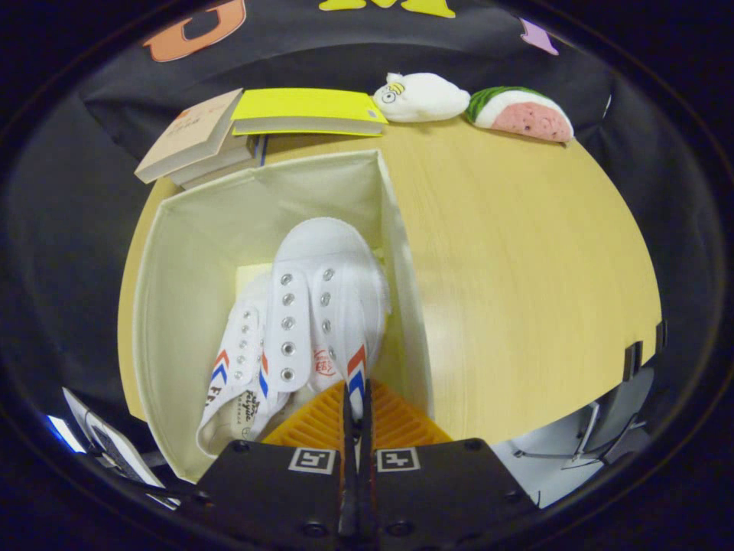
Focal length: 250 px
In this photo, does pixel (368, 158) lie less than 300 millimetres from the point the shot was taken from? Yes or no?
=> yes
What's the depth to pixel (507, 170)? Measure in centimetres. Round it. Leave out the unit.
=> 35
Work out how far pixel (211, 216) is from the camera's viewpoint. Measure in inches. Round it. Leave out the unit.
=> 7
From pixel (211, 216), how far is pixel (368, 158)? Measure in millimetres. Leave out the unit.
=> 148
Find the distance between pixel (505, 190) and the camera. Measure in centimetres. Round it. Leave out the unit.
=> 33
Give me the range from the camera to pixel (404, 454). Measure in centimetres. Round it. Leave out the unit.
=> 6
